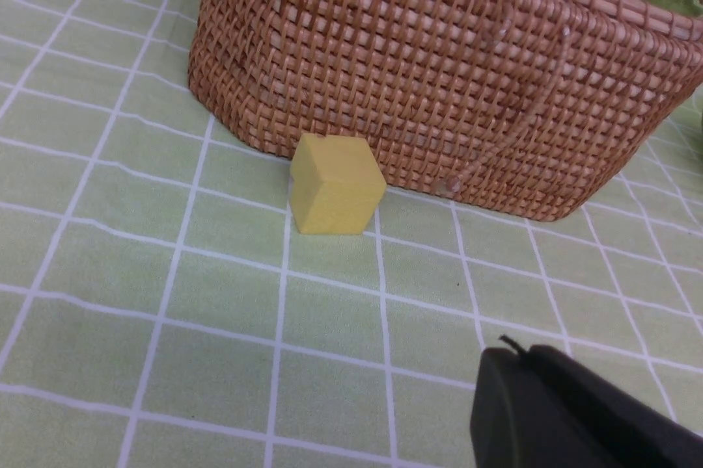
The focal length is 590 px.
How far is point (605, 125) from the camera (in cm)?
29.0
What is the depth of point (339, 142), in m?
0.274
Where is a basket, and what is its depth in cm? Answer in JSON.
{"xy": [455, 97], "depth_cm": 27.7}
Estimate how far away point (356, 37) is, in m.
0.256
